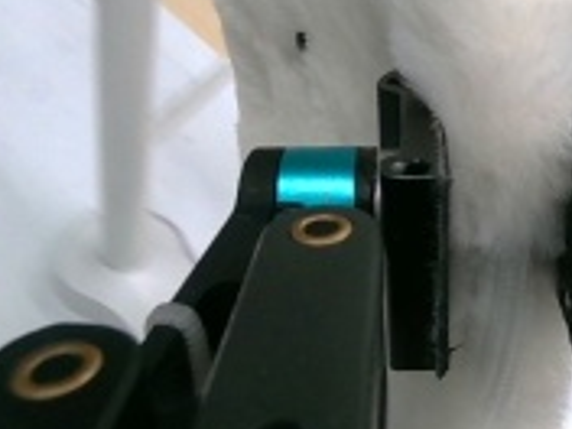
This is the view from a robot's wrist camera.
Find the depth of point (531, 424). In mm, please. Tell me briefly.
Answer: Along the camera's viewing axis, point (531, 424) is 117 millimeters out.
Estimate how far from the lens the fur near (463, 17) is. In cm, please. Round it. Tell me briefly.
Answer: The camera sees the fur near (463, 17) at a depth of 9 centimeters.
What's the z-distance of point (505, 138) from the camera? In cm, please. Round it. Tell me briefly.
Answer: Along the camera's viewing axis, point (505, 138) is 9 centimeters out.
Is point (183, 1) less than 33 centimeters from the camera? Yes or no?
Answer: No.
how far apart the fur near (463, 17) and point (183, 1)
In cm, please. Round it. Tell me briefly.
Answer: Straight-line distance, the fur near (463, 17) to point (183, 1): 47 centimeters.
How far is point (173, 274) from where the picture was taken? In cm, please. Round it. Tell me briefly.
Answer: Point (173, 274) has a depth from the camera of 35 centimeters.
